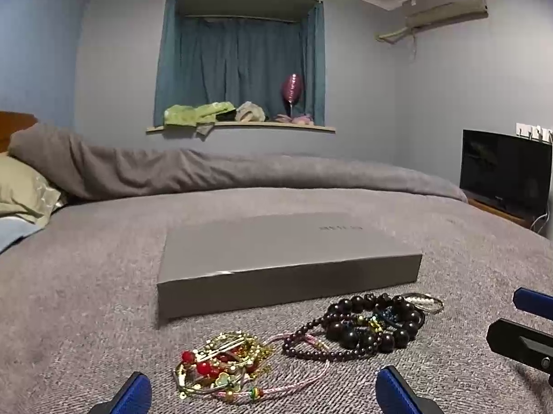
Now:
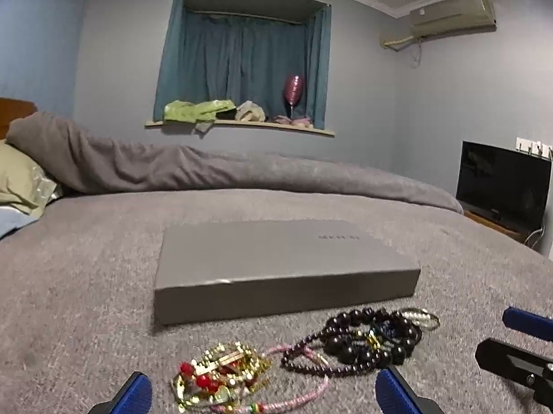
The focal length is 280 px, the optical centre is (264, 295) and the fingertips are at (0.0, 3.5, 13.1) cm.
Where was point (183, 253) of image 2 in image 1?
[186, 251]
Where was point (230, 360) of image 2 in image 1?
[231, 347]
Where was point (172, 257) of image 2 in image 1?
[175, 254]
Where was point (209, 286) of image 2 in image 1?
[210, 278]
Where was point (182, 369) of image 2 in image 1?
[184, 358]
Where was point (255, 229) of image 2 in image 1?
[258, 224]
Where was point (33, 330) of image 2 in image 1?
[41, 331]
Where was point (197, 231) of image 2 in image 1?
[201, 230]
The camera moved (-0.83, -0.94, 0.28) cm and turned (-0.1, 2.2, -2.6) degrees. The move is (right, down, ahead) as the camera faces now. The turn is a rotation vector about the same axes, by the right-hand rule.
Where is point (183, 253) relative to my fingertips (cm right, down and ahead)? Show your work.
In image 1: (186, 251)
Lens distortion: small
Without the rotation = (186, 251) rotated by (0.1, -2.2, 2.6) degrees = (176, 246)
Disparity in x = 176 - 183 = -7 px, too small to triangulate
Estimated depth ~ 27.9 cm
Right of the camera ~ -8.4 cm
Down from the camera ~ -4.3 cm
Offset = (right, down, depth) - fingertips = (-8.4, -4.3, 27.9) - (0.0, 3.5, 13.1) = (-8.4, -7.8, 14.8) cm
Between the fingers? no
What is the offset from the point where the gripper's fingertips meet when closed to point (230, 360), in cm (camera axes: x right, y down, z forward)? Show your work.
In image 1: (231, 347)
Lens distortion: too large to triangulate
Estimated depth ~ 18.0 cm
Right of the camera = (x - centre x) * depth / focal length = (230 - 264) * 18.0 / 280 = -2.2 cm
Down from the camera = (y - centre y) * depth / focal length = (360 - 295) * 18.0 / 280 = 4.2 cm
Offset = (right, down, depth) - fingertips = (-2.2, 4.2, 18.0) - (0.0, 3.5, 13.1) = (-2.2, 0.7, 4.9) cm
Between the fingers? no
